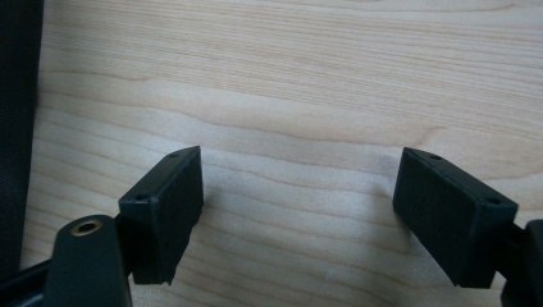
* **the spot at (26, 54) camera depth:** 13 cm.
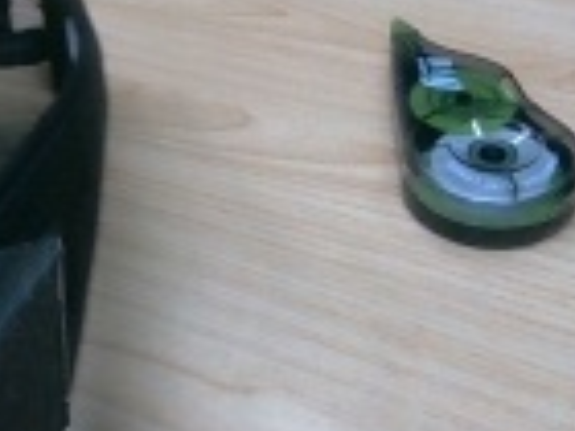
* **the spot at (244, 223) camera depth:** 25 cm.
